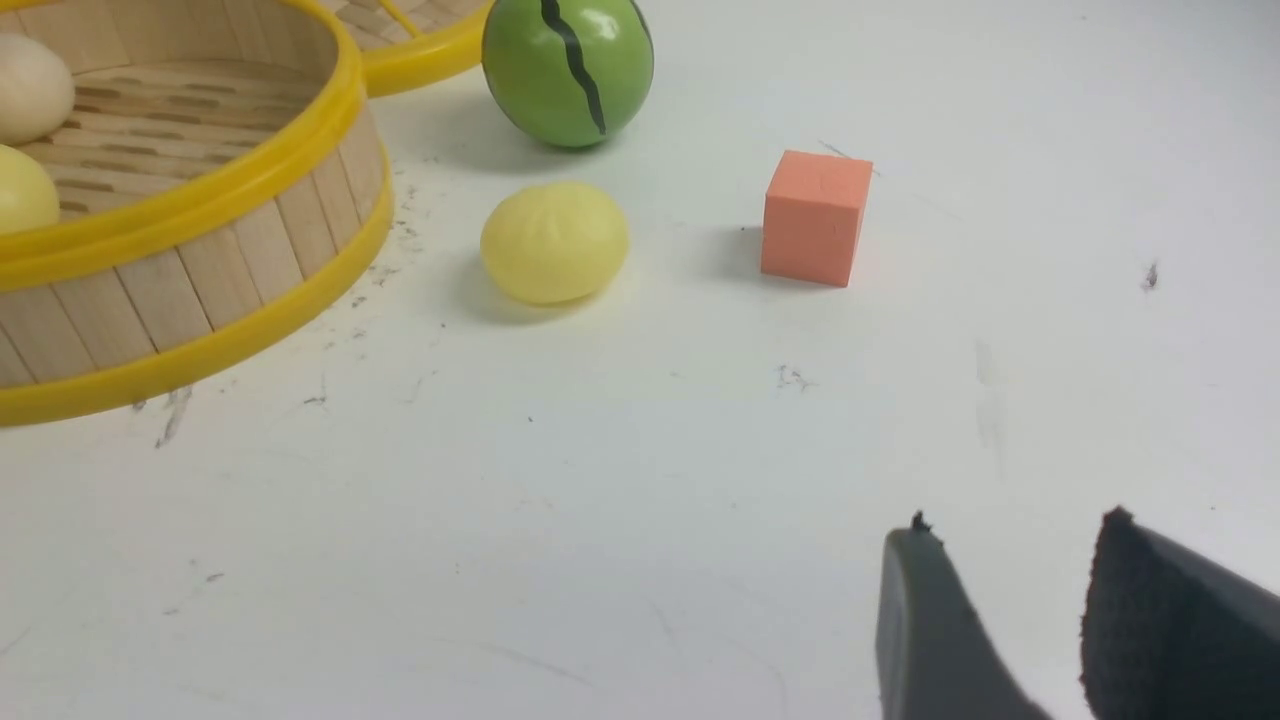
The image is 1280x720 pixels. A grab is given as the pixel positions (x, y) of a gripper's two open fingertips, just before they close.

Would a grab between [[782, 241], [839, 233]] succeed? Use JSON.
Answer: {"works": false, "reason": "too_narrow"}

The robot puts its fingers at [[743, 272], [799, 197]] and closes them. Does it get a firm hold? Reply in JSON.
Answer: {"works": true}

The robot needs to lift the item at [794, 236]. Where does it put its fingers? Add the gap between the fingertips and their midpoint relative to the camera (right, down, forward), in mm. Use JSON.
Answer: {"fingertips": [[754, 220], [883, 258]], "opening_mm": 54, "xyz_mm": [60, -53, 348]}

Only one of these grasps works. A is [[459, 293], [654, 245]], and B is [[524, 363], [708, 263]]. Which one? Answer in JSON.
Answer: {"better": "A", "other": "misses"}

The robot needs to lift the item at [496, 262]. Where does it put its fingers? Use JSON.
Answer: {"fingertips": [[442, 282], [669, 250]]}

